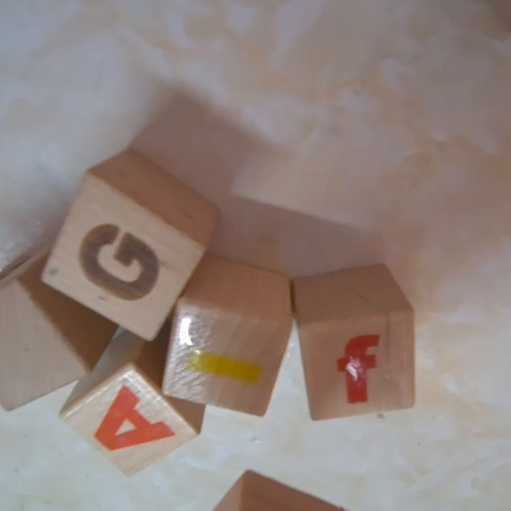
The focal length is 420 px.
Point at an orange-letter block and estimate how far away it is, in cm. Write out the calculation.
Location: (352, 305)
Edge pixels: (301, 349), (414, 333)
Span in pixels = sqrt((414 - 301)^2 + (349 - 333)^2) = 114 px
Real span ≈ 2.9 cm
Distance from the camera = focal length * real span / span in pixels = 420 * 2.9 / 114 = 10.7 cm
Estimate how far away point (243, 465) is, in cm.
16.7
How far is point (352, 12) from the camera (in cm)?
10.2
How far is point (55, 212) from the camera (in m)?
0.124
